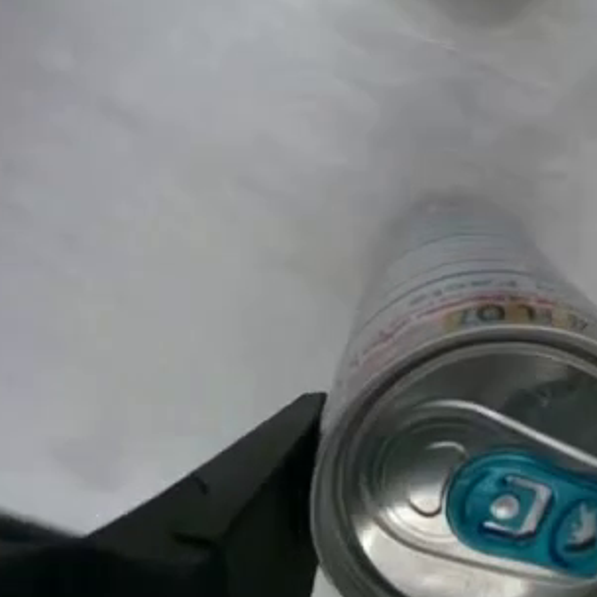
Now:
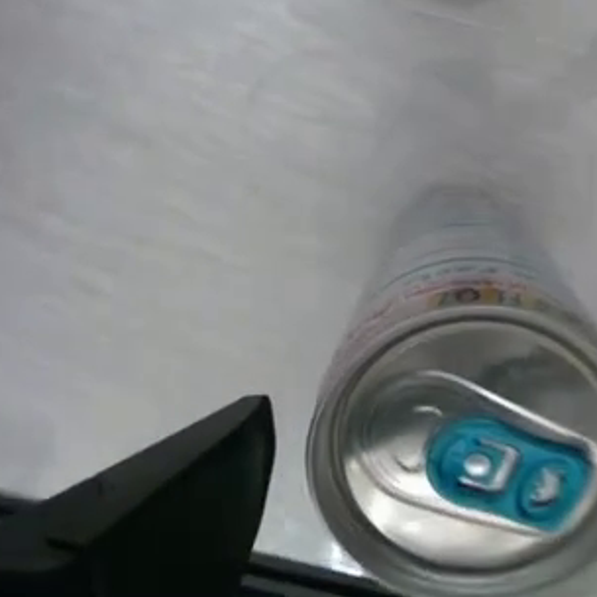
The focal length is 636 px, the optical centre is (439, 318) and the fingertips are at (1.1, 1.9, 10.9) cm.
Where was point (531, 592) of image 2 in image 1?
out of view
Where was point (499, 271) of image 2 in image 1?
[520, 285]
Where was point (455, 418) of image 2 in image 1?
[479, 454]
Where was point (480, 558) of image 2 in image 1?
out of view
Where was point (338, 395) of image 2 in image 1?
[344, 431]
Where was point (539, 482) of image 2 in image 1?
[575, 523]
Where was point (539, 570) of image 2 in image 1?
out of view
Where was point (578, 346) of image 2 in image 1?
out of view
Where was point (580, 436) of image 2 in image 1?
out of view
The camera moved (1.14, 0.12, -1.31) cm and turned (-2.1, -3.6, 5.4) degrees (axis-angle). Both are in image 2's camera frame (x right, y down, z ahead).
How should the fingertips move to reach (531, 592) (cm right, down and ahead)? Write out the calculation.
Same point in image 1: out of view, so can't triangulate
Depth ≈ 10.1 cm
Right of the camera = (x - centre x) · depth / focal length = (531 - 439) · 10.1 / 636 = 1.5 cm
Down from the camera = (y - centre y) · depth / focal length = (592 - 318) · 10.1 / 636 = 4.4 cm
From the fingertips = (right, down, depth) - fingertips = (1.5, 4.4, 10.1) - (1.1, 1.9, 10.9) = (0.4, 2.5, -0.8) cm
Between the fingers? no
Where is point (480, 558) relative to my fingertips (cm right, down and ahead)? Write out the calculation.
Same point in image 1: out of view, so can't triangulate
Depth ≈ 9.9 cm
Right of the camera = (x - centre x) · depth / focal length = (480 - 439) · 9.9 / 636 = 0.6 cm
Down from the camera = (y - centre y) · depth / focal length = (558 - 318) · 9.9 / 636 = 3.7 cm
From the fingertips = (right, down, depth) - fingertips = (0.6, 3.7, 9.9) - (1.1, 1.9, 10.9) = (-0.5, 1.8, -1.0) cm
Between the fingers? maybe
